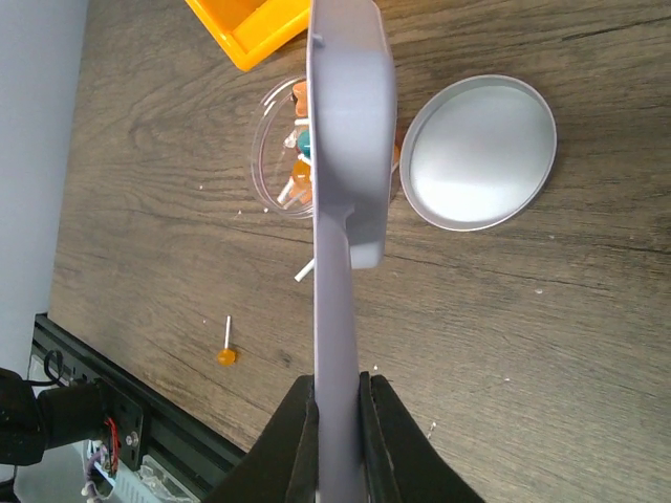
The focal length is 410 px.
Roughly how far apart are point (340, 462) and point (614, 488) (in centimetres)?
17.9

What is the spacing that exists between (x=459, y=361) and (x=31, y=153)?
731 mm

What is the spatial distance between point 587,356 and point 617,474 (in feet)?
0.17

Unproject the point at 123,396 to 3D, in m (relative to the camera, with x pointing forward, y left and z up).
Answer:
(0.447, 0.232, -0.160)

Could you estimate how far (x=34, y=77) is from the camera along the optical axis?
2.107 ft

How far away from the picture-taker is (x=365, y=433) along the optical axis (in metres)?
0.07

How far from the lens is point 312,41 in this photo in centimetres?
10.8

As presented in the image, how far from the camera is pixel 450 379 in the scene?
231mm

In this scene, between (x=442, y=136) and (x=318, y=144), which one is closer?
(x=318, y=144)

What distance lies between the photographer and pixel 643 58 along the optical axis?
0.608 feet

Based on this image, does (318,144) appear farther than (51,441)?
No

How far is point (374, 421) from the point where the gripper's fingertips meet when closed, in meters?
0.03

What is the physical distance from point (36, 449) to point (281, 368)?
0.29m

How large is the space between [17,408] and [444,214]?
434 millimetres

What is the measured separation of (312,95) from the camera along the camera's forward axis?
0.347 feet

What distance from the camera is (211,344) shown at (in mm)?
373

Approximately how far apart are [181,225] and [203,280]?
7.0 centimetres

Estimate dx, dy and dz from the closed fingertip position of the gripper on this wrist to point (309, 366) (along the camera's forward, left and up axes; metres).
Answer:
(0.203, 0.019, -0.049)

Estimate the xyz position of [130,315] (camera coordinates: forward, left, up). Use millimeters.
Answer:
(473, 236, -75)

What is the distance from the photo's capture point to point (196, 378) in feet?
1.26

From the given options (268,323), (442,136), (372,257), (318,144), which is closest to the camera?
(318,144)

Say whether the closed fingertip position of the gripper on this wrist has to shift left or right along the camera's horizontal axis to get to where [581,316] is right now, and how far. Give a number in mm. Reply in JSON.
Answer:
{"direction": "right", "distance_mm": 117}

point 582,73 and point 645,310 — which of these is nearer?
point 645,310

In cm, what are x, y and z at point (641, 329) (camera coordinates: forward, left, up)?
(17.9, -13.6, -3.5)

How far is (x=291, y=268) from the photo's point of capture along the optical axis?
12.40 inches

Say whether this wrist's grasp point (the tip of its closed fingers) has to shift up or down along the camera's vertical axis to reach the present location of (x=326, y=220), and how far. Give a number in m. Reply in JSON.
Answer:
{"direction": "up", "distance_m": 0.043}

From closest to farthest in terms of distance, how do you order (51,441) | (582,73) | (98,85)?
(582,73)
(51,441)
(98,85)
